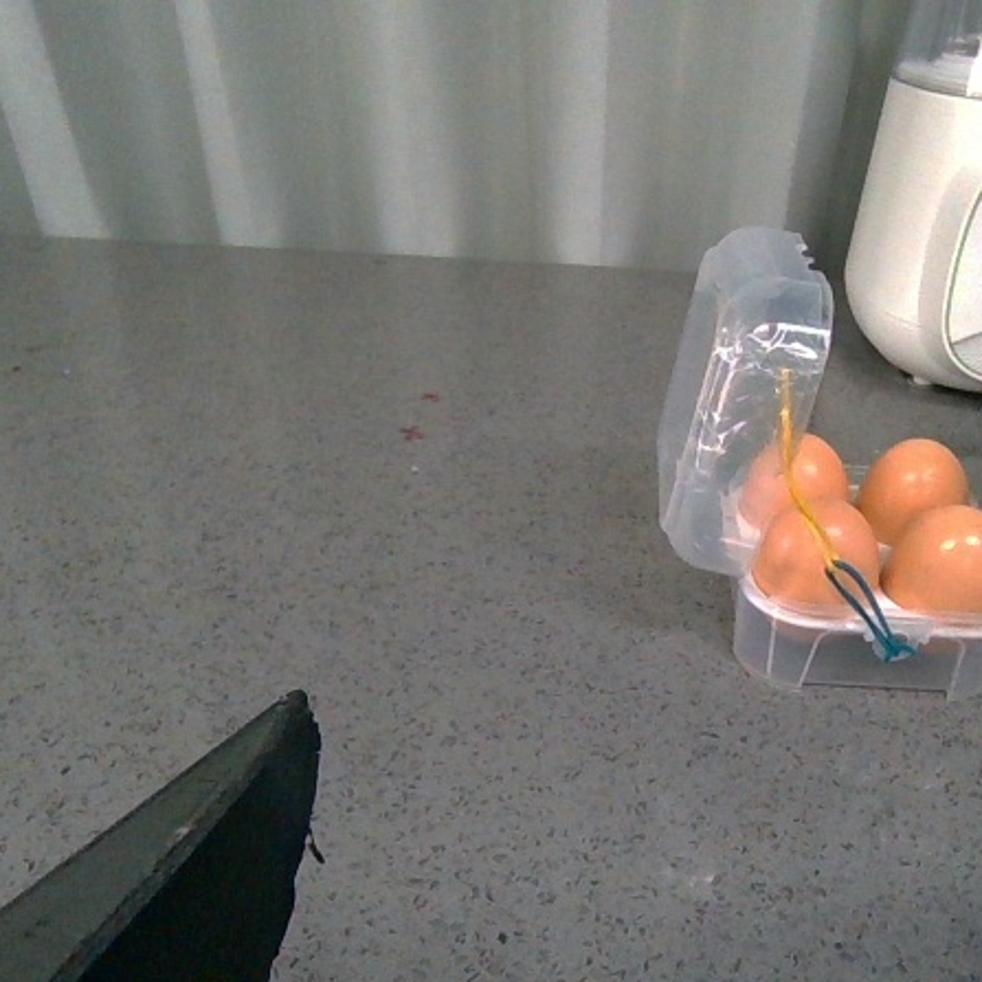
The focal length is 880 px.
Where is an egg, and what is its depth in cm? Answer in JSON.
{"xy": [952, 561], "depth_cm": 29.0}
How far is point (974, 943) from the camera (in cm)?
22.9
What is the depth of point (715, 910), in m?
0.23
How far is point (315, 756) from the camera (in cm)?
10.1
